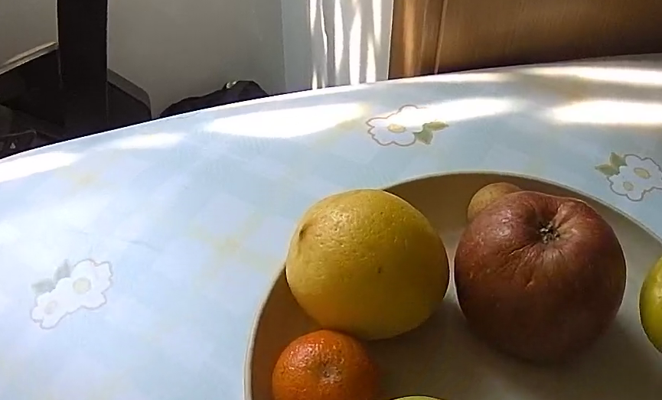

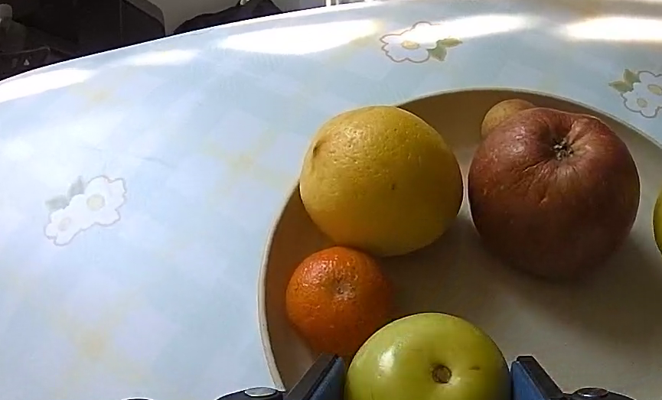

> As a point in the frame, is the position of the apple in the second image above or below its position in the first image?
Above
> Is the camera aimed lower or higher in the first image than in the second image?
Higher
